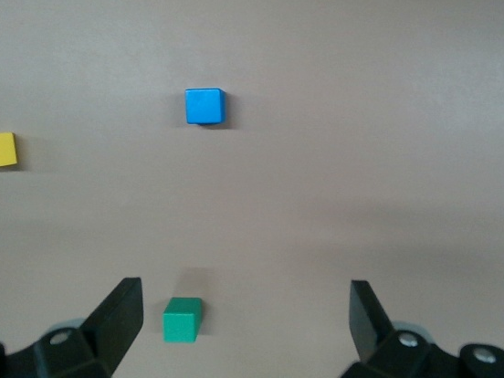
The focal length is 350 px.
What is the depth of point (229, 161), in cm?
56.0
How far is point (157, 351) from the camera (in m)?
0.60
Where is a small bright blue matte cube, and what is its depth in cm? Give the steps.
Position in the image: (204, 103)
Opposite edges: (185, 106), (225, 106)
Apparent span = 225 − 185 = 40 px
Physical span ≈ 5.5 cm
Depth = focal length × physical span ÷ apparent span = 350 × 5.5 ÷ 40 = 48.1 cm
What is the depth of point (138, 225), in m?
0.57
